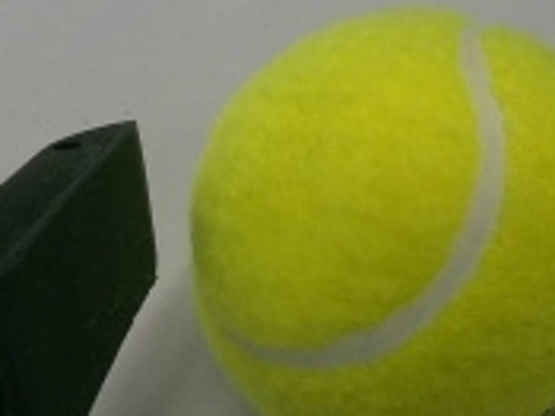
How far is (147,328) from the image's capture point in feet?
0.426

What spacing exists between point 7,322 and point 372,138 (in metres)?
0.042

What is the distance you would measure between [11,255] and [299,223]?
30mm

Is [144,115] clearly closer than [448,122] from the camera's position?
No

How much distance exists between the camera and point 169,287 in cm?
13.3

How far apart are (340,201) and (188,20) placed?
9.2cm

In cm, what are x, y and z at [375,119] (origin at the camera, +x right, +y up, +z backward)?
(1.1, 1.0, -7.7)

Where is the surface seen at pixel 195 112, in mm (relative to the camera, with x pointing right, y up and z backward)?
(-16, 20, -147)

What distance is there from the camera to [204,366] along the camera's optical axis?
128mm

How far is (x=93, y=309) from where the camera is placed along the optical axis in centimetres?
8.9

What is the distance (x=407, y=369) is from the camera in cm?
7.5

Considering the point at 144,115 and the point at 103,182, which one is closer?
the point at 103,182

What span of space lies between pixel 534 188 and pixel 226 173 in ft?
0.122

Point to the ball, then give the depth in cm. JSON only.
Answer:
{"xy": [420, 236], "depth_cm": 7.3}

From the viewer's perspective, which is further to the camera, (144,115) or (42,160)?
(144,115)

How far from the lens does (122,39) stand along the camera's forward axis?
5.98 inches

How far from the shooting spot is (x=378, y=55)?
8.2cm

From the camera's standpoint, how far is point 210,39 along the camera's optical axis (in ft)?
0.503
